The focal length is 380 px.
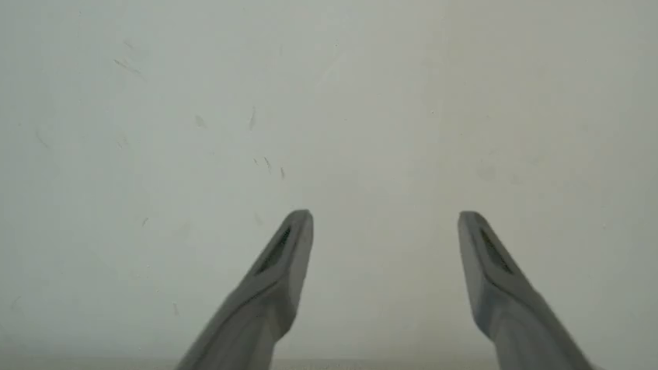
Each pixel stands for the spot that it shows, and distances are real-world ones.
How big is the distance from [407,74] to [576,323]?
0.415 meters

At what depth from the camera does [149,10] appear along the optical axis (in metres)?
0.454

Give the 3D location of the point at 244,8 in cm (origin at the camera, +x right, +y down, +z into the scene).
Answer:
(-9.4, -19.8, 44.1)

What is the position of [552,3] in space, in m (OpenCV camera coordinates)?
(0.253, -0.207, 0.396)

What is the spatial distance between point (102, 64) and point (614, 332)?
0.749m

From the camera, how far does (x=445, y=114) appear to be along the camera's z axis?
1.460 ft

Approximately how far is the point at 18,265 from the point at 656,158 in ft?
2.767

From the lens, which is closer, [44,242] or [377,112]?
[377,112]

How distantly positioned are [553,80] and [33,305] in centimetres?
73.8

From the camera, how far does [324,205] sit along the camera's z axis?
49.2 centimetres

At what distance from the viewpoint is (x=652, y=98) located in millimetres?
408

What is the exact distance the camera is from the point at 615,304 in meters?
0.481

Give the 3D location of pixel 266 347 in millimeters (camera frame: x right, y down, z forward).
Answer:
(-12, 32, 80)

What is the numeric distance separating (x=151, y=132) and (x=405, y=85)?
12.17 inches

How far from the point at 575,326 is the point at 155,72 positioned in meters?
0.634

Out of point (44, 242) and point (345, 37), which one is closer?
point (345, 37)

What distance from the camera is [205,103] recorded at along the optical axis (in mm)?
475

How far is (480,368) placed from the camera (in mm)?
404

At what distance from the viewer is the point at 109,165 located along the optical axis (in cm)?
50.9

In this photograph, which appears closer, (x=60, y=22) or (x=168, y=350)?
(x=60, y=22)

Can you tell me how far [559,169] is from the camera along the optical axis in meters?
0.445
